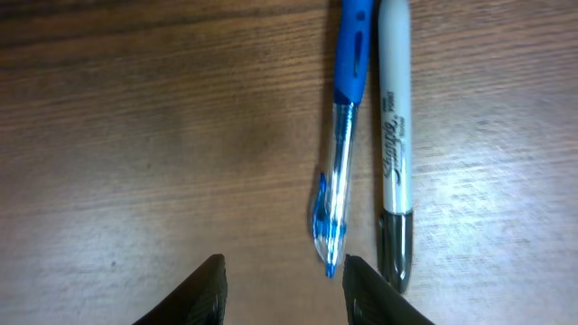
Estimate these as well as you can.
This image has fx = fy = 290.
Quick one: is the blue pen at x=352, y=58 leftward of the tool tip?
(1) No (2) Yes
1
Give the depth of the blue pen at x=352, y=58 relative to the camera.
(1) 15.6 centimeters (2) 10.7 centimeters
2
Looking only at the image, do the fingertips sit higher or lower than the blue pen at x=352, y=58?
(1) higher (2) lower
2
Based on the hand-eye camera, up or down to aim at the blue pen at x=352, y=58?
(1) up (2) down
1
